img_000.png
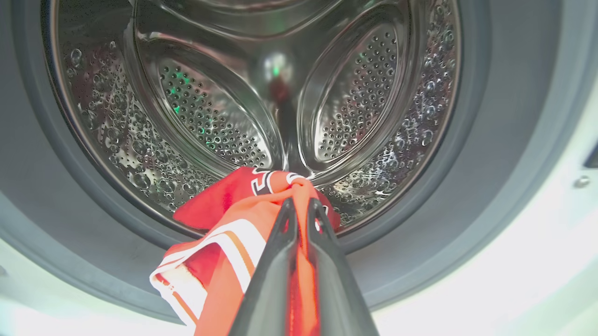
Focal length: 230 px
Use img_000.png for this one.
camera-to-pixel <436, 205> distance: 16.3 cm.
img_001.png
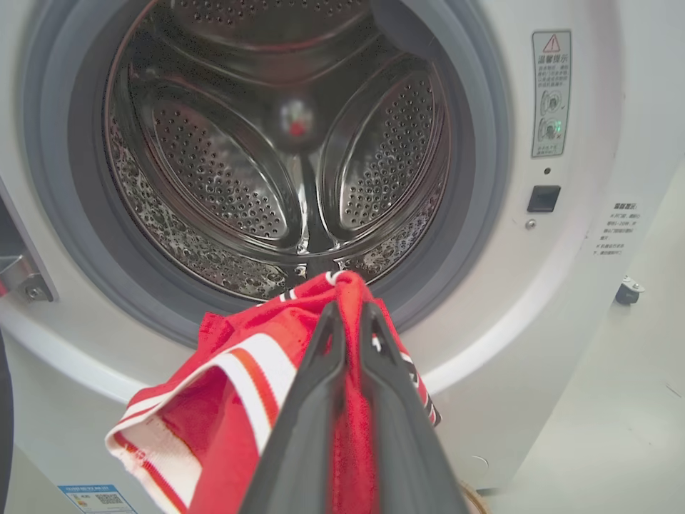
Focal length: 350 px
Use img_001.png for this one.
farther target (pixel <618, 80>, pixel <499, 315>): Pixel <499, 315>.
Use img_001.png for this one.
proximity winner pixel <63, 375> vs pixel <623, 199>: Pixel <623, 199>.
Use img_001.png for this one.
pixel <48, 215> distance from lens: 23.7 cm.
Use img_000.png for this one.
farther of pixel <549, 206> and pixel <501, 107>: Pixel <549, 206>.
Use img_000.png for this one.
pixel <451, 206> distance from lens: 15.5 cm.
